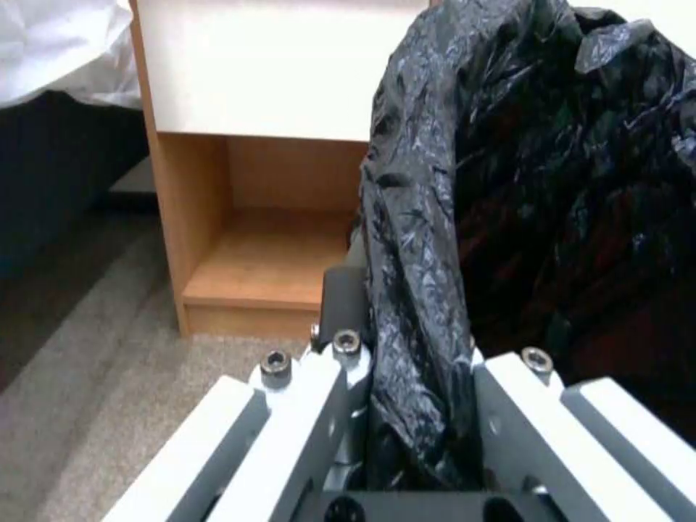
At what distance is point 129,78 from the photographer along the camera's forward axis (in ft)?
1.71

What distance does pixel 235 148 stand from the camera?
81.2 centimetres

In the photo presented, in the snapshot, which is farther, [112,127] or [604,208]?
[112,127]

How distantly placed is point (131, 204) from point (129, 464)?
0.66 meters

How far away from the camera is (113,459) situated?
1.521 feet

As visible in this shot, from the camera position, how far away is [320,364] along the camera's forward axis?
3.52 inches

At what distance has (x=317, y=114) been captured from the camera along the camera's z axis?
1.583 ft

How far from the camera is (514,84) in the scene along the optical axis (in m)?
0.15

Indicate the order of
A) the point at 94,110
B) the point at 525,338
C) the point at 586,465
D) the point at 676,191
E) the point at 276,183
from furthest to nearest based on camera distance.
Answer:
the point at 276,183 → the point at 94,110 → the point at 525,338 → the point at 676,191 → the point at 586,465

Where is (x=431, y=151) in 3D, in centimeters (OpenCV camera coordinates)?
(2.6, -2.5, 10.9)

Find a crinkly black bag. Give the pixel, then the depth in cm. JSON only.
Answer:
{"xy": [522, 182], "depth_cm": 17.9}

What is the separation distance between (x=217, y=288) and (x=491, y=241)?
526mm

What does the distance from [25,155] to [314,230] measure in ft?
1.60

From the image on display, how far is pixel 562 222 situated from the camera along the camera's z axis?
0.19m

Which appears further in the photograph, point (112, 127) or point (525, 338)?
point (112, 127)

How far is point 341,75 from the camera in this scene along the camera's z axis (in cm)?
46.3

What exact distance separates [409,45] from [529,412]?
10.1cm

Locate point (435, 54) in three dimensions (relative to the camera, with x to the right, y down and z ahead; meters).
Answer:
(0.031, -0.054, 0.123)
